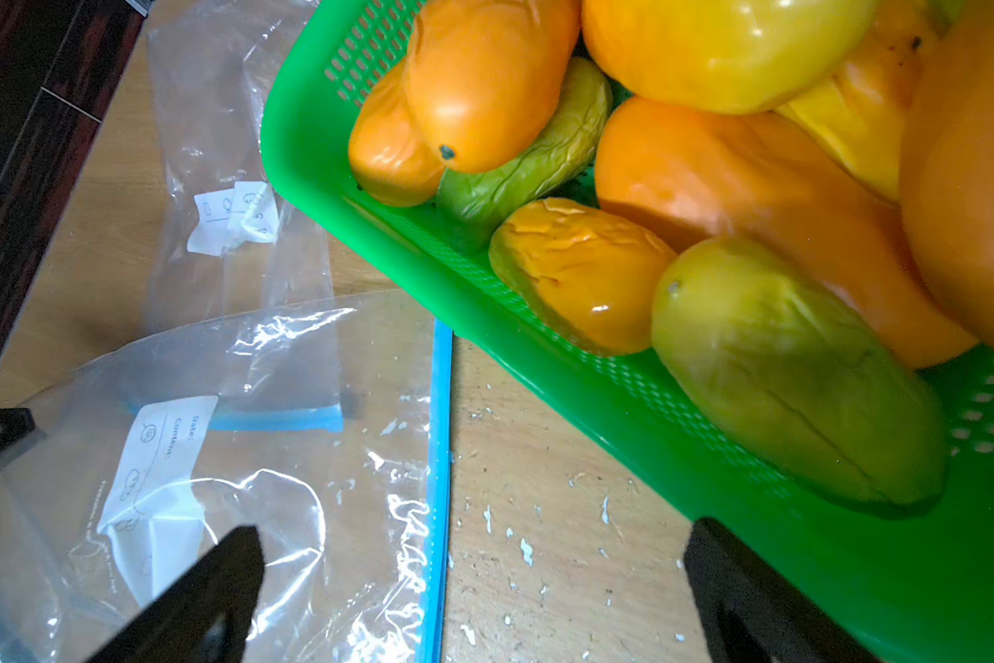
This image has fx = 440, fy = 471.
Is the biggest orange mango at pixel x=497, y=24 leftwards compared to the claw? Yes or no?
No.
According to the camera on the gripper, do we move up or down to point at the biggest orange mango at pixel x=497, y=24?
Up.
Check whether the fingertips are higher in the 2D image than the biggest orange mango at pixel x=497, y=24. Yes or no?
No.
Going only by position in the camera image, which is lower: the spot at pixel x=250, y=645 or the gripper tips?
The spot at pixel x=250, y=645.
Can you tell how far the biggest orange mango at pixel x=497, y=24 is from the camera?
~18.5 centimetres.
